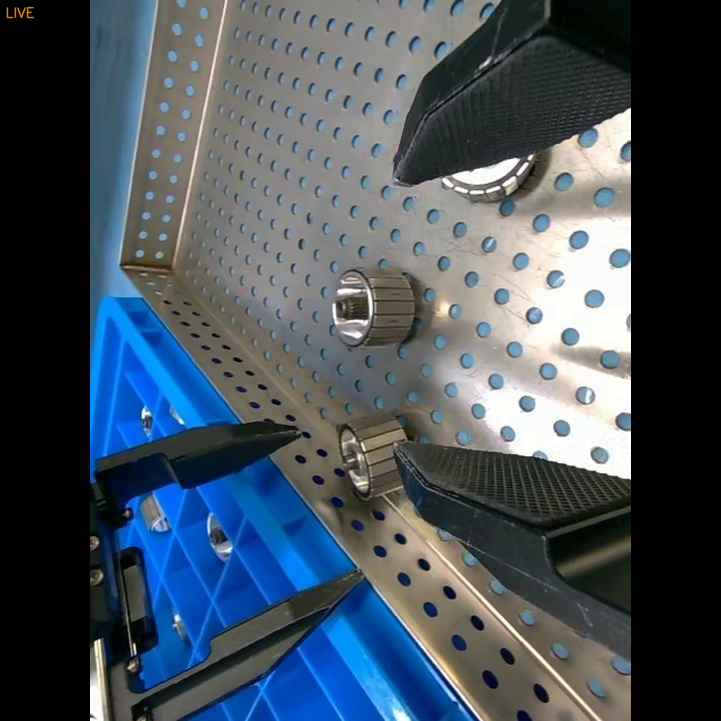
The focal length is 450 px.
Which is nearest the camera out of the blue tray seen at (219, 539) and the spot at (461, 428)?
Going with the spot at (461, 428).
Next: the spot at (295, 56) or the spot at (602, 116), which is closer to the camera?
The spot at (602, 116) is nearer.
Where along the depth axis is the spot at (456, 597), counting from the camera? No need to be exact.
Depth: 19 cm.
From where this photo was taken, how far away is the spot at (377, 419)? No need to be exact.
It's roughly 20 cm from the lens.
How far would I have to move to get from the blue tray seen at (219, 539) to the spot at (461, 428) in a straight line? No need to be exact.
Estimated: 18 cm.
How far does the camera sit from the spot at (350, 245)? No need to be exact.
It's 22 cm away.
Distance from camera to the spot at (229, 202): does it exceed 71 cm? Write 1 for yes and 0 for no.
0
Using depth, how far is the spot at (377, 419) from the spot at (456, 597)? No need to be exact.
Around 8 cm.
